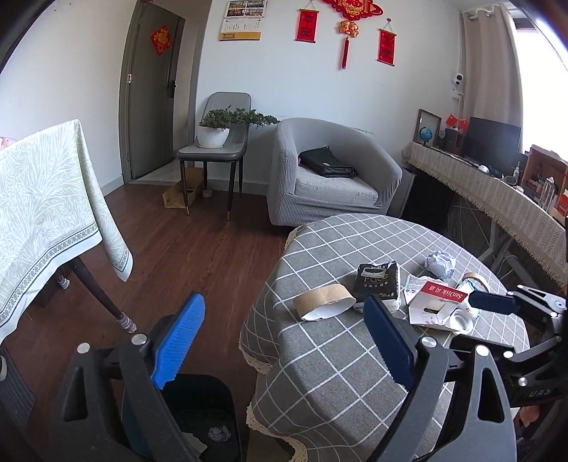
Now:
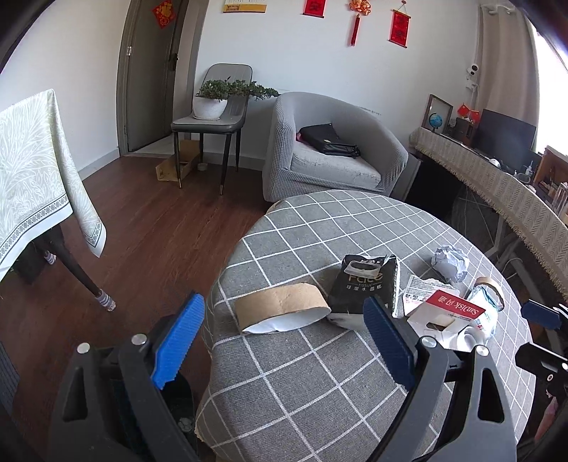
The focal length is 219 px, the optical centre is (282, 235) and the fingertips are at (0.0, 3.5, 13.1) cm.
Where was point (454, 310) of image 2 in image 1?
[443, 296]
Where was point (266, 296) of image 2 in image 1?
[314, 294]
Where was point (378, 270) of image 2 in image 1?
[385, 272]
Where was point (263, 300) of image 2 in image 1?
[312, 296]
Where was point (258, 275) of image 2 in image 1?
[300, 283]
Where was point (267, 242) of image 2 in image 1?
[301, 259]
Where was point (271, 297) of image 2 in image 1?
[317, 294]
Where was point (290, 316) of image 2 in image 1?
[329, 306]
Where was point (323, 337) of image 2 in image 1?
[352, 320]
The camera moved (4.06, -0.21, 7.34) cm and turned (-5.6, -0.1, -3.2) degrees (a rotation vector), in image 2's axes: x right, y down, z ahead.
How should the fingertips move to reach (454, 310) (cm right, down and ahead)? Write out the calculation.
In image 1: (443, 296)
Lens distortion: noticeable, but triangulation still works here
Corrected for the turn = (443, 296) rotated by (5.6, 0.1, 3.2) degrees = (437, 282)
Disparity in y = 282 - 310 = -28 px
Pixels from centre = 282 - 235 = 47 px
Depth = (focal length * move down - pixels from centre * move ahead) / disparity = (219 * (-0.21) - 47 * 7.34) / (-28) = (-45.99 - 344.98) / (-28) = -390.97 / (-28) = 14.0 cm
Right of the camera ~ 15.3 cm
Down from the camera ~ 6.7 cm
From the fingertips = (right, down, depth) - fingertips = (15.3, 6.7, 14.0) - (0.0, 3.5, 13.1) = (15.3, 3.2, 0.9) cm
Between the fingers? no
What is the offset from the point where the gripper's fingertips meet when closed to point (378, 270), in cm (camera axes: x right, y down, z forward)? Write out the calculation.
In image 1: (385, 272)
Lens distortion: too large to triangulate
Depth by eye ~ 17.0 cm
Right of the camera ~ 8.2 cm
Down from the camera ~ 3.0 cm
From the fingertips = (right, down, depth) - fingertips = (8.2, 3.0, 17.0) - (0.0, 3.5, 13.1) = (8.2, -0.5, 3.9) cm
Between the fingers? no
